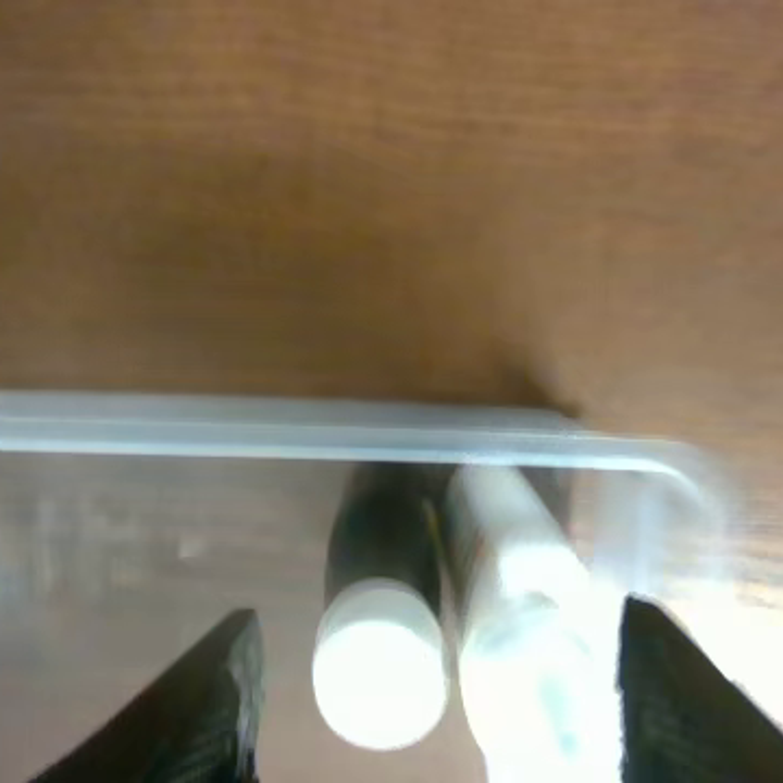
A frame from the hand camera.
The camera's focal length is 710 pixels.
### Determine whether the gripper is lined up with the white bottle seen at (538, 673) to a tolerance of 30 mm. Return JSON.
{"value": false}

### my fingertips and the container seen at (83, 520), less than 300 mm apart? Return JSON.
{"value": true}

